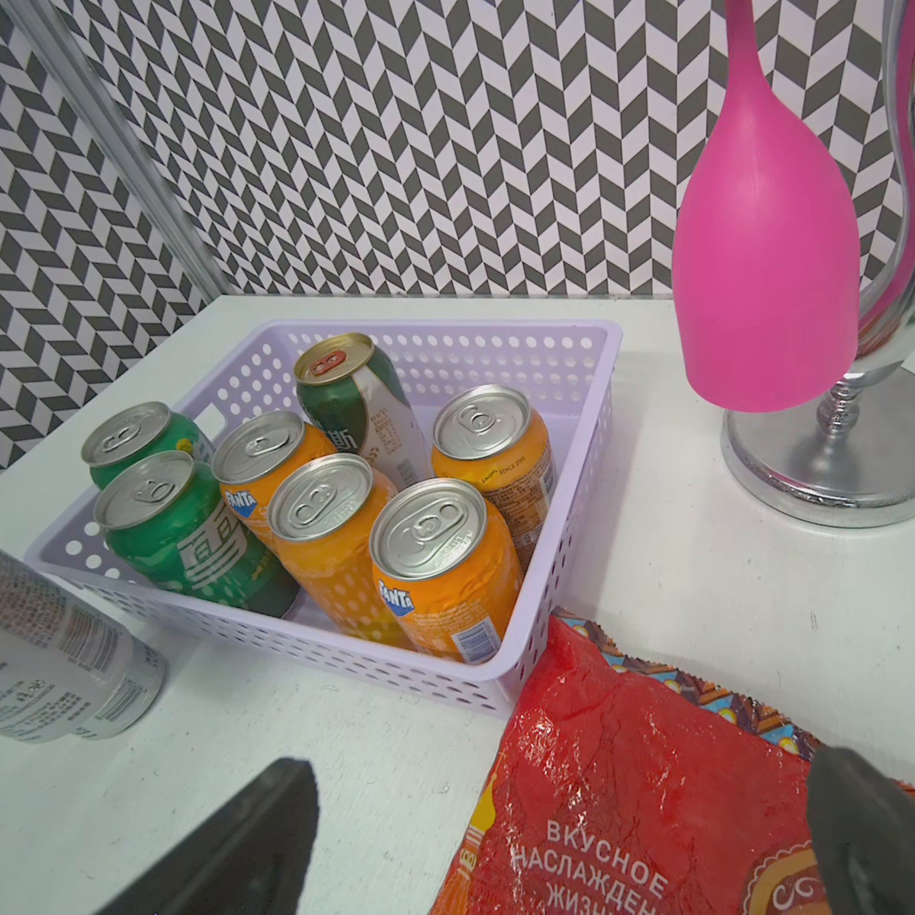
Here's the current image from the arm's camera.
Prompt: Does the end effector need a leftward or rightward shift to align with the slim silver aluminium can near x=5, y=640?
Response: Left, no doubt.

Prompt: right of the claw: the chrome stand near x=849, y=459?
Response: yes

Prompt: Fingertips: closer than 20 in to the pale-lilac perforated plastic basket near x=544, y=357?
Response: yes

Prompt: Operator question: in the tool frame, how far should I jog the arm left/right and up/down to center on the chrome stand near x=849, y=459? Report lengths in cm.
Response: Aligning the claw with the chrome stand near x=849, y=459 in the gripper's frame takes 20.0 cm to the right and 4.8 cm down.

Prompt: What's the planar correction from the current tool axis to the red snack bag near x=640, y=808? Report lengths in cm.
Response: To center the red snack bag near x=640, y=808 on the tool axis, the gripper moves 4.4 cm to the right and 12.1 cm down.

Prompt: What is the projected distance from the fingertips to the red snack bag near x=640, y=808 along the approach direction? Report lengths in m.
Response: Roughly 0.070 m ahead of the tips.

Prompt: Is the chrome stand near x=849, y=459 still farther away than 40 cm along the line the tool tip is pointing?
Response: no

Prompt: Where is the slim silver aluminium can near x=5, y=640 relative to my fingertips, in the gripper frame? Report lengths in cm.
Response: It's 25.0 cm to the left, 8.5 cm down and 12.0 cm forward in the gripper's frame.

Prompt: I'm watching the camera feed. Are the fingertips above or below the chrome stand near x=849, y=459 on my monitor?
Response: In the picture, the fingertips are below the chrome stand near x=849, y=459.

